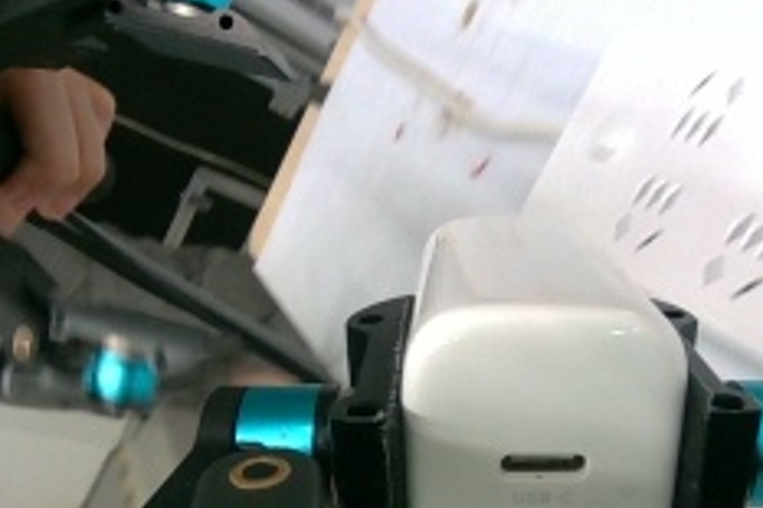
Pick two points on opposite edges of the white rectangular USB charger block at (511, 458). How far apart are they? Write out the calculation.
True size ≈ 3.2 cm
Edges: (407, 458), (676, 458)
Apparent size = 676 - 407 = 269 px
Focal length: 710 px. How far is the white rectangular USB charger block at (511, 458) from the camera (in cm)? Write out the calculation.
Distance = focal length × true size / apparent size = 710 × 3.2 / 269 = 8.4 cm
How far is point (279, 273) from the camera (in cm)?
52.1
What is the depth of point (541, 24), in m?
0.358
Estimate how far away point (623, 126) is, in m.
0.257
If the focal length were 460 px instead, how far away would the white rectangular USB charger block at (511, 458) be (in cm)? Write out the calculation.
Distance = focal length × true size / apparent size = 460 × 3.2 / 269 = 5.5 cm
